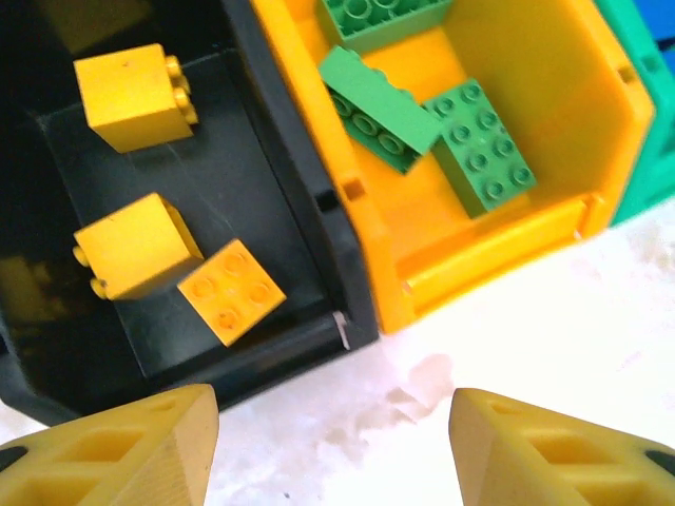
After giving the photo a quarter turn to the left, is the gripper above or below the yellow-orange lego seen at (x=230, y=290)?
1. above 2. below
1.

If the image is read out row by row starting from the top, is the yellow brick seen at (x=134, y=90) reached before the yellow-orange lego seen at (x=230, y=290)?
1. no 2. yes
2.

